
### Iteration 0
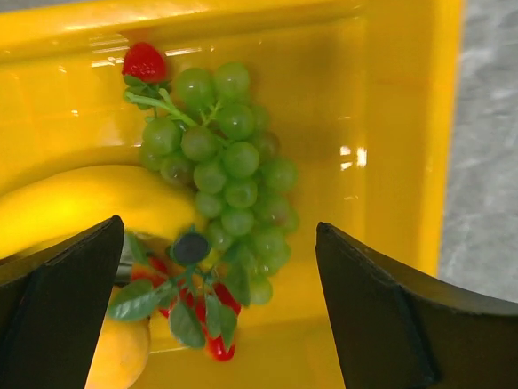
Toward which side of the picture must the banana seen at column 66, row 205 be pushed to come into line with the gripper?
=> right
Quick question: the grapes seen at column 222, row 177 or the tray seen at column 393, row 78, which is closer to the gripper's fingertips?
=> grapes
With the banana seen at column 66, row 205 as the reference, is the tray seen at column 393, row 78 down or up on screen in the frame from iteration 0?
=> up

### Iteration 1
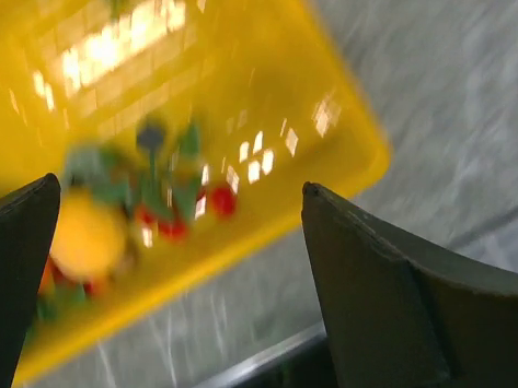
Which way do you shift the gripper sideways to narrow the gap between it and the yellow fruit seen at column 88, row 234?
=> left
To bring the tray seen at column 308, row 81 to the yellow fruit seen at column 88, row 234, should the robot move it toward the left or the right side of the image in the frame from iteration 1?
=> left
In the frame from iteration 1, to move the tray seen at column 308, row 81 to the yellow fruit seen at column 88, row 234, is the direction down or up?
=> down
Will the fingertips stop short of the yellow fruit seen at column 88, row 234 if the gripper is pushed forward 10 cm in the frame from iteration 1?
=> nope
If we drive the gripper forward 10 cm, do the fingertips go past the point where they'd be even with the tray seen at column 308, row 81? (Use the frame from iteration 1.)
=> nope
